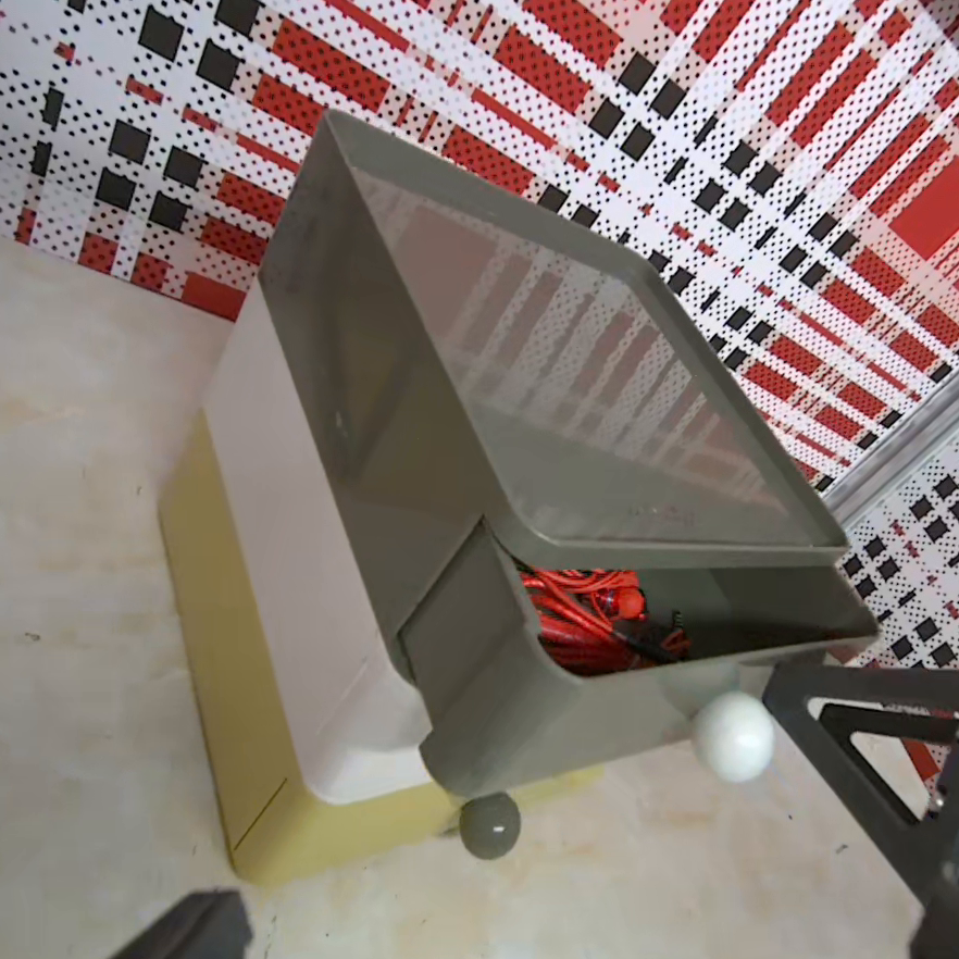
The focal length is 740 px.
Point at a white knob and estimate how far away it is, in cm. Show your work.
Pixel: (733, 725)
Edge pixels: (706, 766), (765, 708)
Apparent size = √((765 - 706)² + (766 - 708)²) = 83 px
Actual size ≈ 2.6 cm
Distance from the camera = focal length · actual size / apparent size = 740 · 2.6 / 83 = 23.2 cm
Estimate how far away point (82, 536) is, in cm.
34.9
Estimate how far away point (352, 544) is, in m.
0.248
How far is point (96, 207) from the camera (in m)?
0.474
